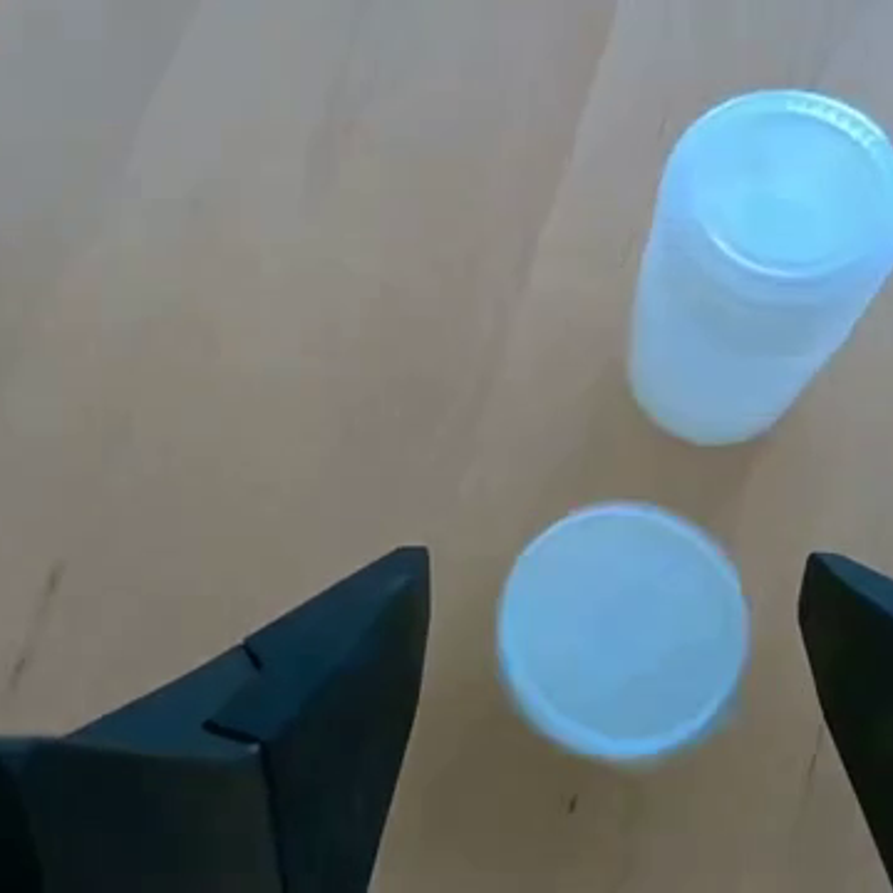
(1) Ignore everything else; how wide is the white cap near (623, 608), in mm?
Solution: 27 millimetres.
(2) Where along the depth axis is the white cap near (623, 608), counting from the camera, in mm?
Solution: 86 millimetres.
